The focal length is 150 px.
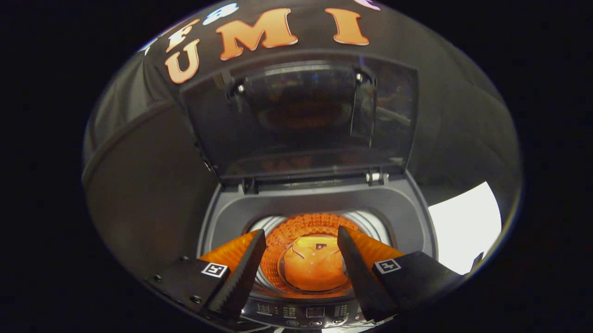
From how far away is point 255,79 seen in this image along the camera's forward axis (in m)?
0.193

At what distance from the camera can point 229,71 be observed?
177 millimetres

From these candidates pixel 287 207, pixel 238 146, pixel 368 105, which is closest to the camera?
pixel 368 105

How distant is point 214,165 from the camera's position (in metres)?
0.305

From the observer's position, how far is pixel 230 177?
0.321 meters

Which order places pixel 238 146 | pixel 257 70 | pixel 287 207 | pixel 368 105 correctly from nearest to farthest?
pixel 257 70 → pixel 368 105 → pixel 238 146 → pixel 287 207

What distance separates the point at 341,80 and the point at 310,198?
0.838 feet

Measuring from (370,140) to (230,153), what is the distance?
0.928ft

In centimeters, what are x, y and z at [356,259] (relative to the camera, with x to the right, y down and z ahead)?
(4.1, 7.6, 8.2)

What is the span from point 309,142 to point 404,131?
0.659 ft

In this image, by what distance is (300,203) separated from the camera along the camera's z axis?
30.2 centimetres

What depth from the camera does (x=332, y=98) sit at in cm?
21.5

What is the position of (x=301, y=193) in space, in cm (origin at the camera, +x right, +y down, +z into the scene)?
(0.1, 5.6, 28.5)

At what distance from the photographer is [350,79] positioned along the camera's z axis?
0.191 m

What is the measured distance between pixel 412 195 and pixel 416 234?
11.1 centimetres

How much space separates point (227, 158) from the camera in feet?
0.958

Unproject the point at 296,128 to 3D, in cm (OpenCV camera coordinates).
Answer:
(-0.7, -7.9, 25.2)

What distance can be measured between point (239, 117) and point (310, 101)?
12.9 centimetres

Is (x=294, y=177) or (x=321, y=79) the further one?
(x=294, y=177)

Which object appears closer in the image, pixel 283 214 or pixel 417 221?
pixel 417 221

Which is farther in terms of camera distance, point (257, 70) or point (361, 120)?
point (361, 120)

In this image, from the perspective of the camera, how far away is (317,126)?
248 mm

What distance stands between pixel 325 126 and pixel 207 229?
321 mm
